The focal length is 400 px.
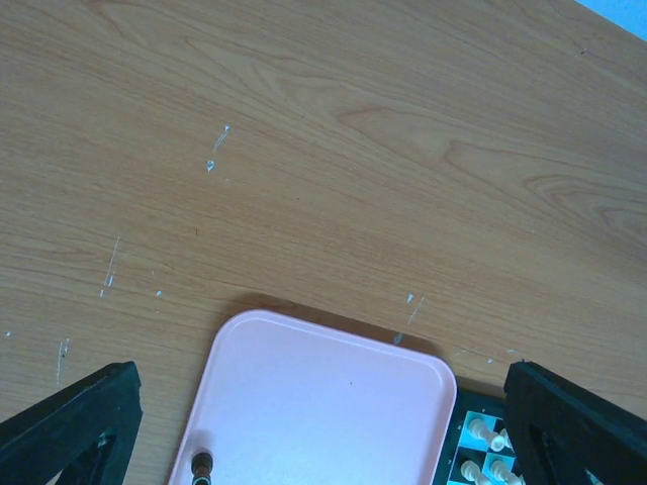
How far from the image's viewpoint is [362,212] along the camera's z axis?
345mm

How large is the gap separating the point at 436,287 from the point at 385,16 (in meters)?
0.247

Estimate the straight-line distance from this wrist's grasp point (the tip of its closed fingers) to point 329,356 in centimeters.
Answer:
24.7

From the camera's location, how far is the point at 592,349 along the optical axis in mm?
412

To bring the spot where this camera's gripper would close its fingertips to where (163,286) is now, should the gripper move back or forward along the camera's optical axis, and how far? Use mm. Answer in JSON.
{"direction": "forward", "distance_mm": 209}

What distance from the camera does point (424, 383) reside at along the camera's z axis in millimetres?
358

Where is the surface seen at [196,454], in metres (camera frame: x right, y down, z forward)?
(-0.097, 0.165, 0.308)

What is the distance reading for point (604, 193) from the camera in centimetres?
41.3

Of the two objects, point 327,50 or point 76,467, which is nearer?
point 76,467

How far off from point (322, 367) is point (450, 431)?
13.3 cm

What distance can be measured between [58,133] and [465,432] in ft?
1.362

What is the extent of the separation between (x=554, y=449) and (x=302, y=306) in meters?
0.260

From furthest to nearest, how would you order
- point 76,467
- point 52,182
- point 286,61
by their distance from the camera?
point 286,61
point 52,182
point 76,467

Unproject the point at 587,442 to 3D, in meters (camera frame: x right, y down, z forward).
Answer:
(0.045, 0.033, 0.066)

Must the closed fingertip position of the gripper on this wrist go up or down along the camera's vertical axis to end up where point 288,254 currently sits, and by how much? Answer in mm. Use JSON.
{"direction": "up", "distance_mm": 26}

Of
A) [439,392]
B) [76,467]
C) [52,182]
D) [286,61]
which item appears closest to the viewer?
[76,467]

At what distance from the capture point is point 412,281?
358 millimetres

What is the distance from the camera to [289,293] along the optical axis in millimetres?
329

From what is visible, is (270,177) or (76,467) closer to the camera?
(76,467)

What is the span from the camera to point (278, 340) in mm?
324

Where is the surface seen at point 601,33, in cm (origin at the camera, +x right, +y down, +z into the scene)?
(29.4, -22.0, 40.9)

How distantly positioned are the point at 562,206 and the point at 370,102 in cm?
22.7

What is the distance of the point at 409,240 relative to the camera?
1.171 ft

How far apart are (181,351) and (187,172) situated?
140 millimetres

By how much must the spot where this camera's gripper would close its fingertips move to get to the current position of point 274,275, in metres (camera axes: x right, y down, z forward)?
(-0.038, -0.009, 0.231)

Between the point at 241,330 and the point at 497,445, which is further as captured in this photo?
the point at 497,445

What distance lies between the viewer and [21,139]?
11.00 inches
